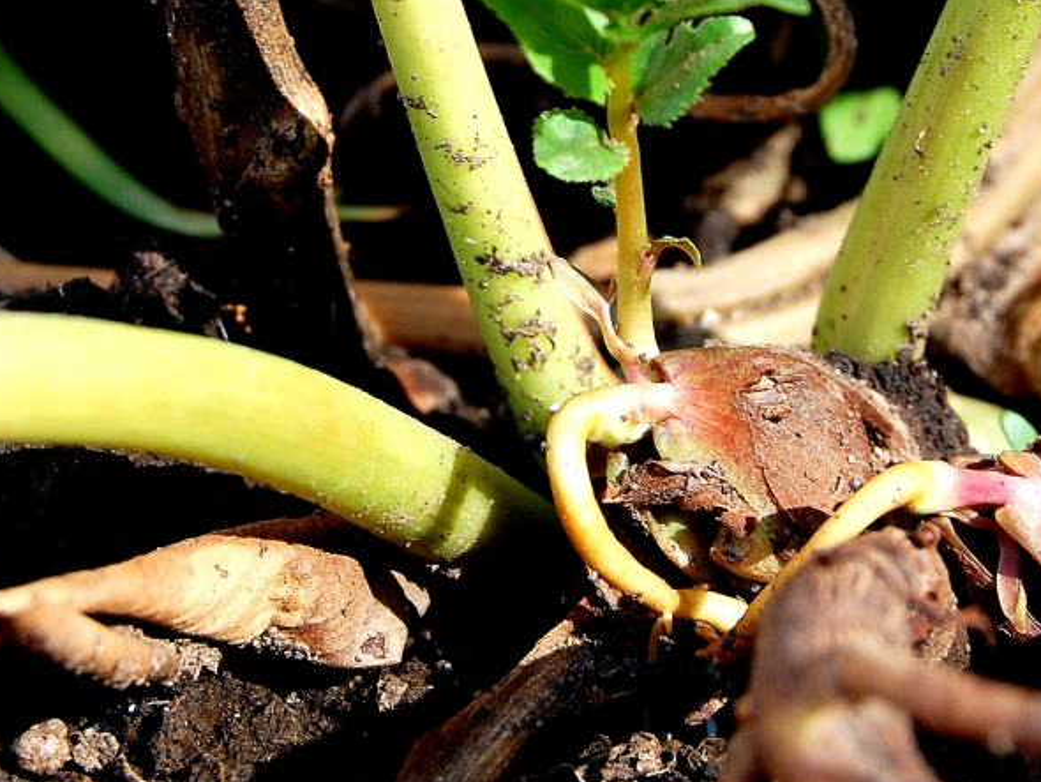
Question: Guess the length of the green stem located at x=629, y=214. A rough figure will do.
Answer: 2 cm

